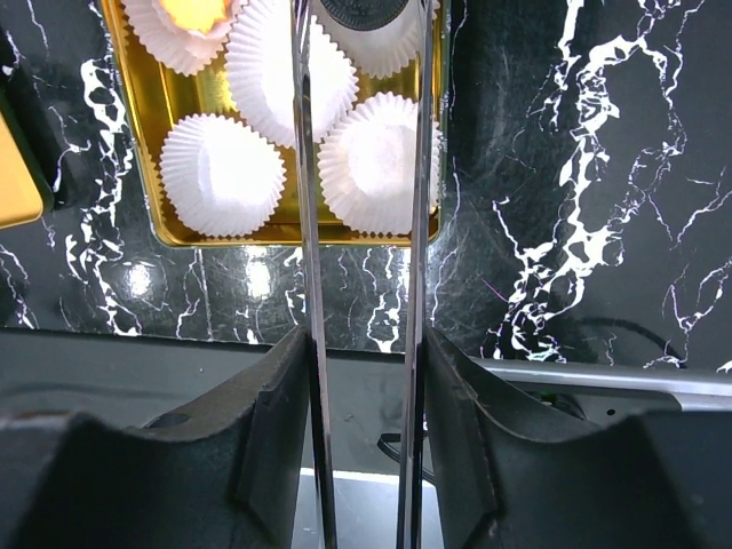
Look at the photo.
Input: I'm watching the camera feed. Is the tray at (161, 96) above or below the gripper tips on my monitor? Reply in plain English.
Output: In the frame, the tray at (161, 96) is above the gripper tips.
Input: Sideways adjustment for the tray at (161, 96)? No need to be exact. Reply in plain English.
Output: Taken left-right from the claw, the tray at (161, 96) is located 12 cm to the left.
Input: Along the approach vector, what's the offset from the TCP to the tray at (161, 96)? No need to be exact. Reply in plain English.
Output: The approach depth from the fingertips to the tray at (161, 96) is about 17 cm.
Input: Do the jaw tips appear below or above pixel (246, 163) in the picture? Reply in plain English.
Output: The jaw tips appear below pixel (246, 163) in the picture.
